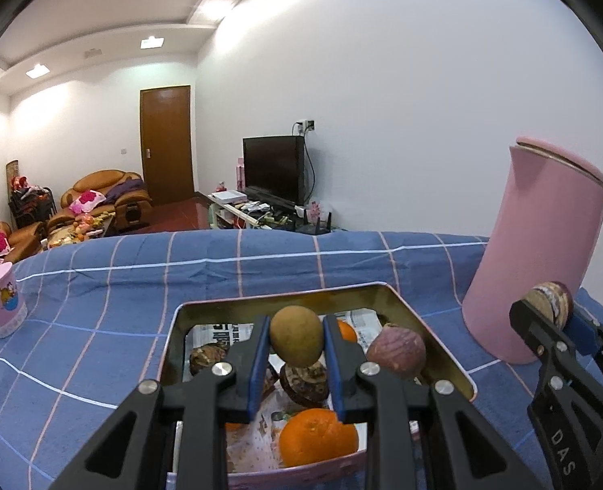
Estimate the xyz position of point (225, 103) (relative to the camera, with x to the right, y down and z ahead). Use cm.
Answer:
(-90.3, -171.8, 253.9)

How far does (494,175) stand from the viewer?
71.6 cm

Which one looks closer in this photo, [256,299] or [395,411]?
[395,411]

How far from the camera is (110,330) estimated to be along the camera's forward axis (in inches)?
8.06

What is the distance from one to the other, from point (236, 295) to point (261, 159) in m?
1.713

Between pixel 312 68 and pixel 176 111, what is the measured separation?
3.177 m

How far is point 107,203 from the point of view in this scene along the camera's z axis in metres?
2.489

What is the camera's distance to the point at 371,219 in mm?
1303

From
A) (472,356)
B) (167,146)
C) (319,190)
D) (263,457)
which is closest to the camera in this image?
(263,457)

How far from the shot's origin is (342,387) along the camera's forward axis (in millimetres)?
70

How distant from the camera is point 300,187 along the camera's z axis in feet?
5.023

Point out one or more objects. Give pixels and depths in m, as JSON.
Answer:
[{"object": "tin", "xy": [424, 327], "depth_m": 0.173}, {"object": "brown fruit", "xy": [296, 336], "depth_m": 0.100}]

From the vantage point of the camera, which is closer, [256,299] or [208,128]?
[256,299]

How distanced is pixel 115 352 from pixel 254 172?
6.188 ft

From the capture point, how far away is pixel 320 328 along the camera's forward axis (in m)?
0.105

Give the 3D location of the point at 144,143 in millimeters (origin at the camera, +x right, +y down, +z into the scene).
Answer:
(-2542, -1711, 3234)

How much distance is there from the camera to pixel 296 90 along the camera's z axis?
5.018ft

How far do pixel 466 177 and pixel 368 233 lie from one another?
32.41 inches
